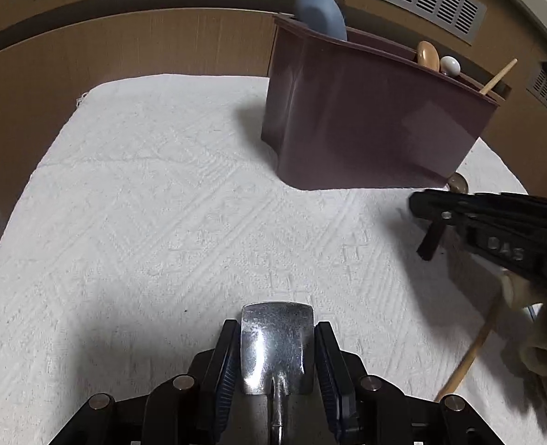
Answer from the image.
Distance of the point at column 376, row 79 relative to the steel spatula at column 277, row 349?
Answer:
about 14.6cm
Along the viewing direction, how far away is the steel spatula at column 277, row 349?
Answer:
about 10.8cm
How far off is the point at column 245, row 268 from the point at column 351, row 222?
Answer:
about 7.9cm
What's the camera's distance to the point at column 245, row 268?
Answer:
about 14.5cm
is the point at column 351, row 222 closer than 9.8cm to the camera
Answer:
no
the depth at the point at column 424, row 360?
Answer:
about 12.5cm
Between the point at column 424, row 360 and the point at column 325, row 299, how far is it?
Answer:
about 6.7cm
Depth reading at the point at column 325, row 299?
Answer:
about 14.1cm
